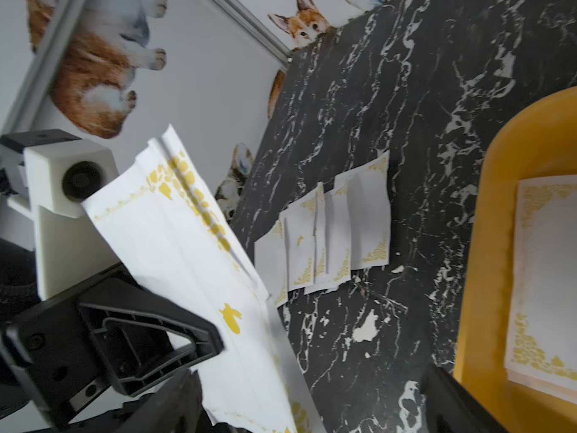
how far to the box seen at [574, 140] from the fingertips
A) 258 mm
B) 26 mm
C) 119 mm
D) 55 mm
Answer: A
